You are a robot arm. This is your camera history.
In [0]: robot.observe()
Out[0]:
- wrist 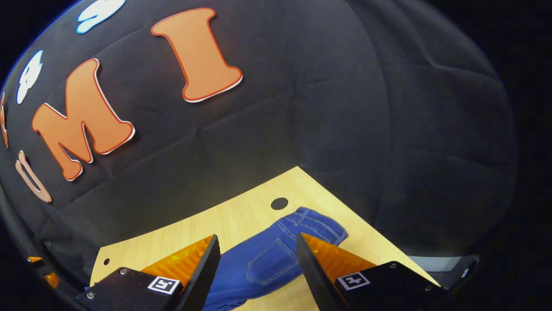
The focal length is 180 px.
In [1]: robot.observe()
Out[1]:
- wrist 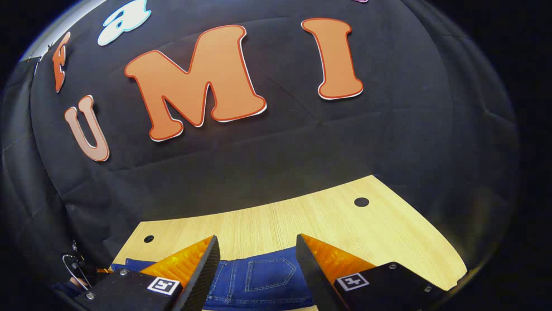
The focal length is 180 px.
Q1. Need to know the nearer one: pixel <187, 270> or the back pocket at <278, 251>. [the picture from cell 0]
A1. pixel <187, 270>

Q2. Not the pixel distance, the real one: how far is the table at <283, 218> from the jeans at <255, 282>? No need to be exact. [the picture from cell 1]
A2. around 11 inches

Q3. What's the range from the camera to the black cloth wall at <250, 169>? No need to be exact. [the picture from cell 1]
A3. around 23 inches

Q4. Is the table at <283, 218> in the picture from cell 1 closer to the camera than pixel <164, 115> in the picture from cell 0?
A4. no

